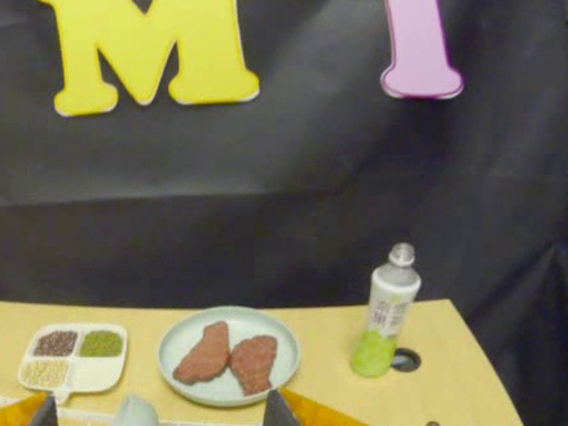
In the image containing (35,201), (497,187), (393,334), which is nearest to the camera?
(393,334)

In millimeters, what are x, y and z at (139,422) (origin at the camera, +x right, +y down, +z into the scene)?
(-98, 180, 259)

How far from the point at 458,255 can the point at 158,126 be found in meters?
0.704

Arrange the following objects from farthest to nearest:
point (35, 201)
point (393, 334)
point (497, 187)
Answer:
1. point (497, 187)
2. point (35, 201)
3. point (393, 334)

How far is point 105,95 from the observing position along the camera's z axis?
622mm

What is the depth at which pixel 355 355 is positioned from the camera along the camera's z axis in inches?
22.02

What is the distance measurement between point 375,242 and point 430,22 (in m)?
0.509

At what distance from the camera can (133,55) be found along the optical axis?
608 mm

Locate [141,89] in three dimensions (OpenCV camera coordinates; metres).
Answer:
(-0.223, -0.238, 0.634)

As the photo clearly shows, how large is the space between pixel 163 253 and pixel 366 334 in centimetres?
42.0

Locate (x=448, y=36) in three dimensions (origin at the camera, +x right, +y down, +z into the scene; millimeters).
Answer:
(344, -380, 690)

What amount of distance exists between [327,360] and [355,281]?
1.004ft

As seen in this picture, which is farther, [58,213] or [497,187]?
[497,187]

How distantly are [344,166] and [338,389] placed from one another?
43.7 centimetres

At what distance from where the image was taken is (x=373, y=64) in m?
0.694

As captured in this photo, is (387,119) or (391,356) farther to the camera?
(387,119)

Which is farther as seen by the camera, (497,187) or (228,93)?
(497,187)

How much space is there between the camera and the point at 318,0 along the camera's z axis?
63.4 cm

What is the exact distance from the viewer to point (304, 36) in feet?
2.154

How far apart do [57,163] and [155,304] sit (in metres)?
0.377

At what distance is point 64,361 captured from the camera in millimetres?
501

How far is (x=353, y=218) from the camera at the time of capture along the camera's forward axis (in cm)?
80.7

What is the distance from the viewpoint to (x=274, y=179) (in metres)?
0.745
